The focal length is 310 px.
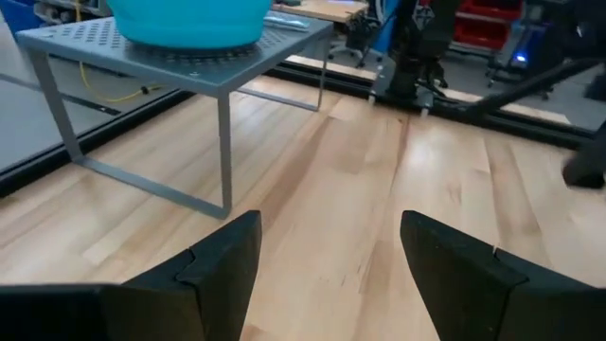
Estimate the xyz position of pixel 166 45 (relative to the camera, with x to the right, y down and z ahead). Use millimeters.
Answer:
(-122, -112, 267)

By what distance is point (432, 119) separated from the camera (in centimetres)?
59.6

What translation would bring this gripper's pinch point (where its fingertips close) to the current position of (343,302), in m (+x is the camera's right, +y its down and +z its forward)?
(0.023, 0.095, 0.162)

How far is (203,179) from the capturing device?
0.386 m

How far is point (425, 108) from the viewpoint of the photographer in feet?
1.948

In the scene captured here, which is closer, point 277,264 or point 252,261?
point 252,261

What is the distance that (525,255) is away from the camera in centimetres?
33.8

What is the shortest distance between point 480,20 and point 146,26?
174.20 inches

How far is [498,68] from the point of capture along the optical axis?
11.883ft

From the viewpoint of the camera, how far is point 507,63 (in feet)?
11.519

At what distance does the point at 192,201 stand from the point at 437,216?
29.3 centimetres

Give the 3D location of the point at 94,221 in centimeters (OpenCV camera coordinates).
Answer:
(-22.0, 4.9, 31.6)

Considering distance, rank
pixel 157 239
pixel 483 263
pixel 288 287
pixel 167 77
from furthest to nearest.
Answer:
pixel 157 239
pixel 288 287
pixel 167 77
pixel 483 263

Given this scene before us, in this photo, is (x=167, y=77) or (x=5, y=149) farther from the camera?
(x=5, y=149)

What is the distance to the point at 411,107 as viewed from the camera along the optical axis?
0.608m

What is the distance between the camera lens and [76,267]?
0.272 m

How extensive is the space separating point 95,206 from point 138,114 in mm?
191

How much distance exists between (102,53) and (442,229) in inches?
12.51

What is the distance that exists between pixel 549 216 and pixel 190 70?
0.461 m

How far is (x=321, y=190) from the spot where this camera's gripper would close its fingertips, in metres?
0.282

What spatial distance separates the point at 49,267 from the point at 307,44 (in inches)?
14.41

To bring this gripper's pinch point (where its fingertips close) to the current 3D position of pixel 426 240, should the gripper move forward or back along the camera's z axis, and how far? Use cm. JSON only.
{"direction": "back", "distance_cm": 2.2}

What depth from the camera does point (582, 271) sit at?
32.8 cm

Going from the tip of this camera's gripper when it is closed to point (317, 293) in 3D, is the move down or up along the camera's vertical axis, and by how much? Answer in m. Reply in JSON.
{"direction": "down", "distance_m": 0.089}

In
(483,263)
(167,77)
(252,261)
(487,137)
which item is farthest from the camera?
(487,137)

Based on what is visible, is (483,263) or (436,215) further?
(436,215)

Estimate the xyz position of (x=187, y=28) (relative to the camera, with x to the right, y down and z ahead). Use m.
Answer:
(-0.099, -0.122, 0.257)
